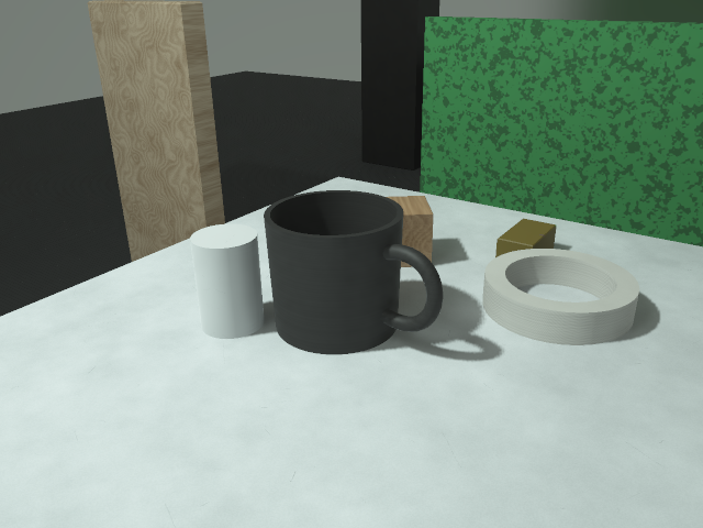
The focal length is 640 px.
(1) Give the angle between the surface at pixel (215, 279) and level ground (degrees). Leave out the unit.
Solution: 90
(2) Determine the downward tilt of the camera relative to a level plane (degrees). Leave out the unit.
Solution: 24
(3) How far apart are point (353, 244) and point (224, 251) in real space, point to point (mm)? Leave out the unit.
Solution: 85
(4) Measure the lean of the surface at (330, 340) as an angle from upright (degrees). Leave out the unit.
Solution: 2
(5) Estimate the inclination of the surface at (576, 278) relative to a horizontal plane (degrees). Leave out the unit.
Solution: 90
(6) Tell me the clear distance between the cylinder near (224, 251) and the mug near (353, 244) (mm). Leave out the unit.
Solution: 7
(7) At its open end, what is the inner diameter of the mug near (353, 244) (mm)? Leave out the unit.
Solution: 83
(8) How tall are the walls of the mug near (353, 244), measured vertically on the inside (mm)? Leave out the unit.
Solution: 74
